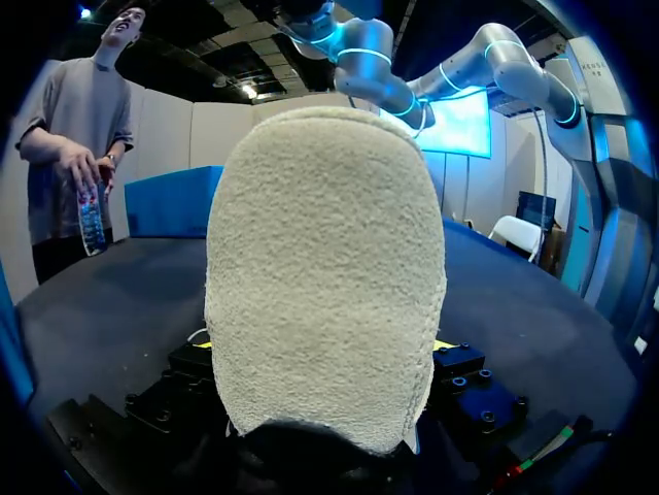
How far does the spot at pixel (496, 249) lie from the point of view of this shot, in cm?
37.8

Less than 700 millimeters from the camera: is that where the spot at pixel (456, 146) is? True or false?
False.

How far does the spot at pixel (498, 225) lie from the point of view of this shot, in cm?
105.6

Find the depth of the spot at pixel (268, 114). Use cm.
227.6

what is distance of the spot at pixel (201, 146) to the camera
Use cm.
201.0

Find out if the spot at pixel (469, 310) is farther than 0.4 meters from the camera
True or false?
False.

